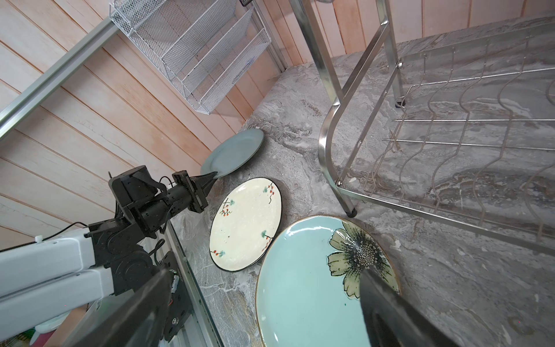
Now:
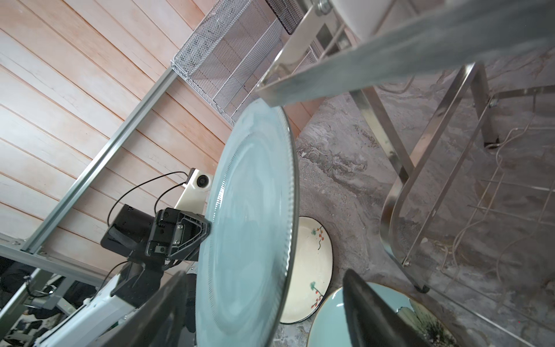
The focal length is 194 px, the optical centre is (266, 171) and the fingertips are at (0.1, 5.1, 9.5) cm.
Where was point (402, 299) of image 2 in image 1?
[337, 223]
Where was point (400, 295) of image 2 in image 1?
[335, 220]
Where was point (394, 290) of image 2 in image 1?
[331, 217]
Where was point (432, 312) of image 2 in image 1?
[357, 225]
